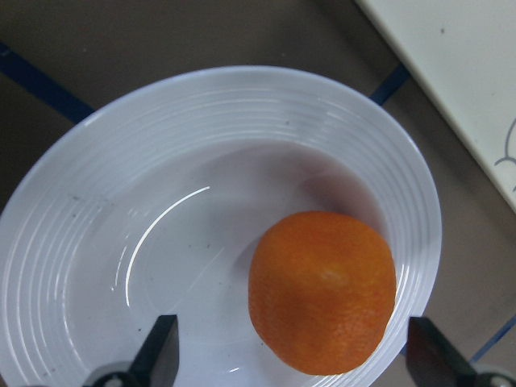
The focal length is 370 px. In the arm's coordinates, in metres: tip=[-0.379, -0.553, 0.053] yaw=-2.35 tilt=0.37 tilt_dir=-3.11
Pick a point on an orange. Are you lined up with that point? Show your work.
Orange: at (323, 274)
Going straight down, the gripper lands at: (284, 320)
Error right in the image ≈ 0.018 m
Error up in the image ≈ 0.020 m
Image right, in the arm's axes = (cos(yaw), sin(yaw)) = (cos(-2.35), sin(-2.35)) = (-0.703, -0.711)
Image up, in the arm's axes = (-sin(yaw), cos(yaw)) = (0.711, -0.703)
Move = error right * image right + error up * image up = 0.018 * (-0.703, -0.711) + 0.020 * (0.711, -0.703) = (0.002, -0.027) m
Goal = tip + move = (-0.379, -0.553) + (0.002, -0.027) = (-0.377, -0.580) m
Length of the move = sqrt(0.002^2 + (-0.027)^2) = 0.027 m
Lined up (within 0.02 m)? 0.027 >= 0.02, so no
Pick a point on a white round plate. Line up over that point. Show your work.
White round plate: at (135, 223)
Going straight down, the gripper lands at: (284, 320)
Error right in the image ≈ -0.060 m
Error up in the image ≈ 0.039 m
Image right, in the arm's axes = (cos(yaw), sin(yaw)) = (cos(-2.35), sin(-2.35)) = (-0.703, -0.711)
Image up, in the arm's axes = (-sin(yaw), cos(yaw)) = (0.711, -0.703)
Move = error right * image right + error up * image up = -0.060 * (-0.703, -0.711) + 0.039 * (0.711, -0.703) = (0.070, 0.015) m
Goal = tip + move = (-0.379, -0.553) + (0.070, 0.015) = (-0.309, -0.538) m
Length of the move = sqrt(0.070^2 + 0.015^2) = 0.072 m
Lined up before the move (within 0.02 m)? 0.072 >= 0.02, so no
